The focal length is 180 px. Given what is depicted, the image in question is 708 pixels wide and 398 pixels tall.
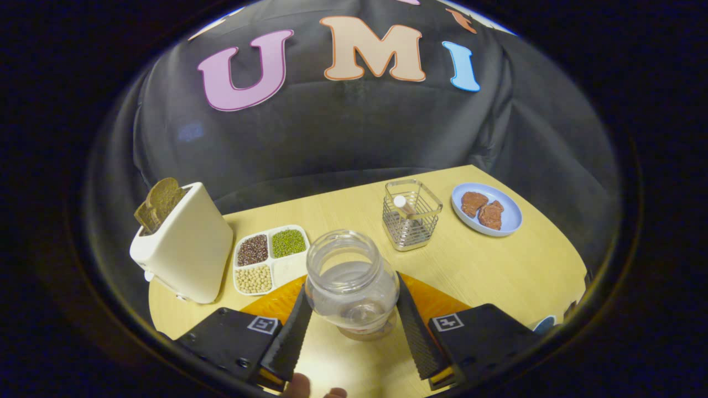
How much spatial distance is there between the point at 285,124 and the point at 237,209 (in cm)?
36.1

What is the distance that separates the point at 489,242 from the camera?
0.305m

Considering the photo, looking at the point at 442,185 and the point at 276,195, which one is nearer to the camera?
the point at 442,185

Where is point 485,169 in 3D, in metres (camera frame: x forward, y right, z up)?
(0.785, 0.677, 0.222)

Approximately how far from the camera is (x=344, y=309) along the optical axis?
9.5 centimetres

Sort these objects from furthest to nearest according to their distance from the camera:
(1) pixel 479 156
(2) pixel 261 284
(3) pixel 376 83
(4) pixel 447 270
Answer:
1. (1) pixel 479 156
2. (3) pixel 376 83
3. (4) pixel 447 270
4. (2) pixel 261 284

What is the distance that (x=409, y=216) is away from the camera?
0.705ft

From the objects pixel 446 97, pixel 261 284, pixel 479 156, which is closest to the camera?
pixel 261 284

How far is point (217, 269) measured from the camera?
228 mm

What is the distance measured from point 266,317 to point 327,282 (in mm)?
43

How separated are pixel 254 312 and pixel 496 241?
0.429 metres

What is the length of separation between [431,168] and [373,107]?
1.168 feet

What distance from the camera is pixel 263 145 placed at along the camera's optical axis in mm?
437

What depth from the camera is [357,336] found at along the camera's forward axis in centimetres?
17.4

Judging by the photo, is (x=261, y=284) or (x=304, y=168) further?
(x=304, y=168)

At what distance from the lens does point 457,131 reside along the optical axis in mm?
595

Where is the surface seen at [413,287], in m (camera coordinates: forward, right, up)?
(0.115, 0.039, -0.068)

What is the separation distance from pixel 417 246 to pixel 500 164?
3.152 ft

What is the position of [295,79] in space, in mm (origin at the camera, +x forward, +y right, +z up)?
(347, -170, 387)

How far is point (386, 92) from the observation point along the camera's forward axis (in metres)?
0.442

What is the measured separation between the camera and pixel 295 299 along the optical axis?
0.327 feet

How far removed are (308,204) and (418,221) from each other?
245 millimetres

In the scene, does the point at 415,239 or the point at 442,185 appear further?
the point at 442,185
